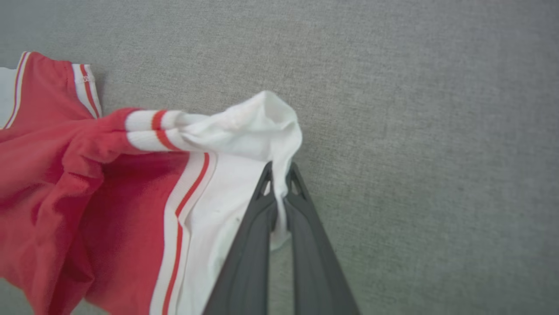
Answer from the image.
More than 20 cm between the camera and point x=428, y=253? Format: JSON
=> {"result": false}
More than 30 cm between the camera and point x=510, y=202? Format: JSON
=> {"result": false}
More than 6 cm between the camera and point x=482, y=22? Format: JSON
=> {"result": true}
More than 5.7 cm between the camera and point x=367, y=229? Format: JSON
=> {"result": true}
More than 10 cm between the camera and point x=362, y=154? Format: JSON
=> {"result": true}
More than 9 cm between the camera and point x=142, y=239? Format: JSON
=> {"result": true}
